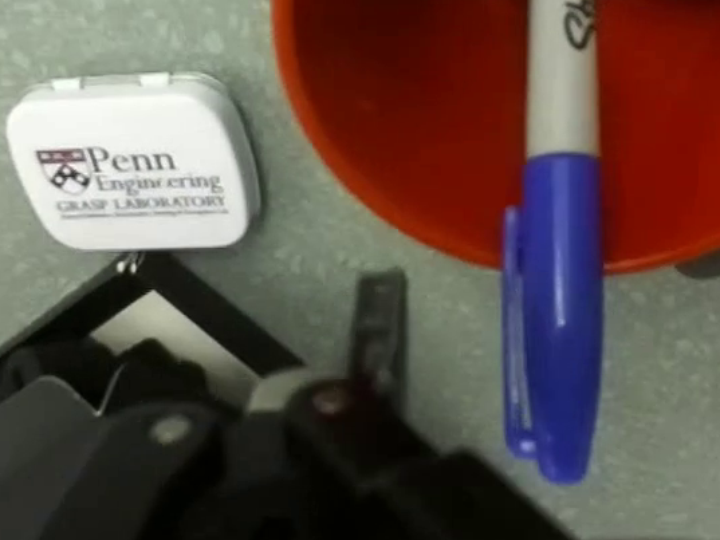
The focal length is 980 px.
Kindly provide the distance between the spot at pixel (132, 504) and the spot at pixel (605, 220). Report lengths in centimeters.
9.7 cm
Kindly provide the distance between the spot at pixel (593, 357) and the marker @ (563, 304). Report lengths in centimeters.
1.0 cm
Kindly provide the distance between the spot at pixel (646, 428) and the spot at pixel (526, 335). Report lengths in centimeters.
18.1 cm
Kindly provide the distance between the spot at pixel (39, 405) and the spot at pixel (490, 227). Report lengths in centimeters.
13.8 cm
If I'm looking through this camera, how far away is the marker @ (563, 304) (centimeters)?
14.9 cm
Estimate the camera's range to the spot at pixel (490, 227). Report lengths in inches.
6.6 in
